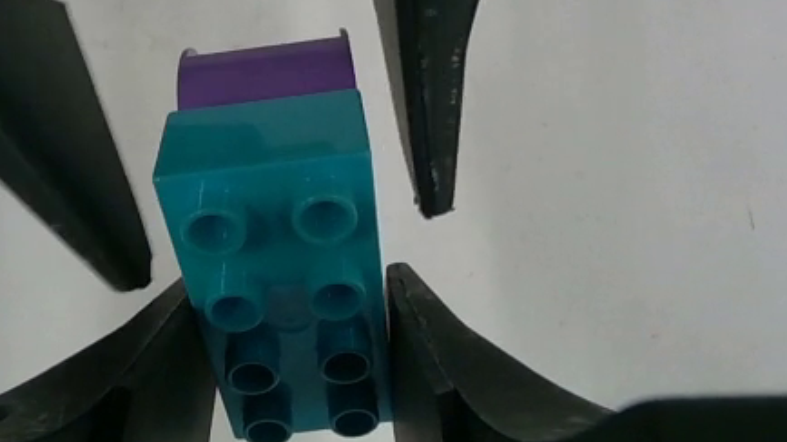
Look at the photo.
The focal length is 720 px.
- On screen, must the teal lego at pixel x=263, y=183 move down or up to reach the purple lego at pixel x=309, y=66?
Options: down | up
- up
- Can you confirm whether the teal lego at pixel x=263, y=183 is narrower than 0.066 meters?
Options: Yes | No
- Yes
